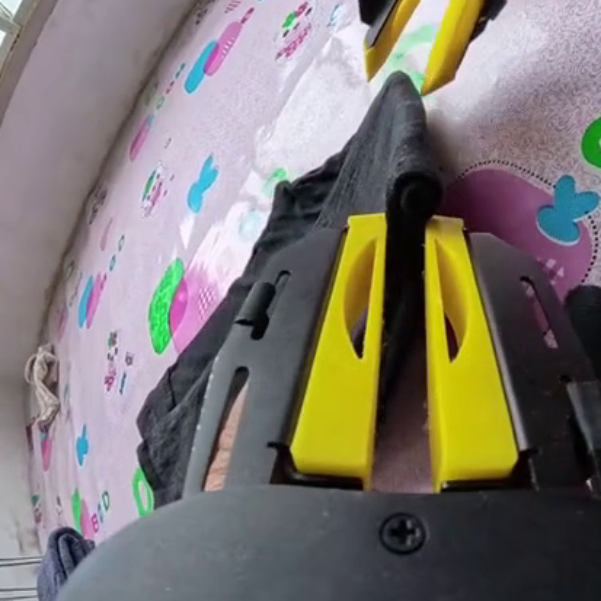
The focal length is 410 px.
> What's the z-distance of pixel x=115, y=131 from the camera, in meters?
It's roughly 1.289 m from the lens.
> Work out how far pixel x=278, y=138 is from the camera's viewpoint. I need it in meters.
Around 0.479 m.
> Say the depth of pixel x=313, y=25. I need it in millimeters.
I'd say 491 mm.
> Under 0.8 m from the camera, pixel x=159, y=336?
Yes
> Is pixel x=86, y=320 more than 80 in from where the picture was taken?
No
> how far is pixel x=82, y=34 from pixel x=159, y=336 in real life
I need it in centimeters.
Around 104.0 cm, point to point.
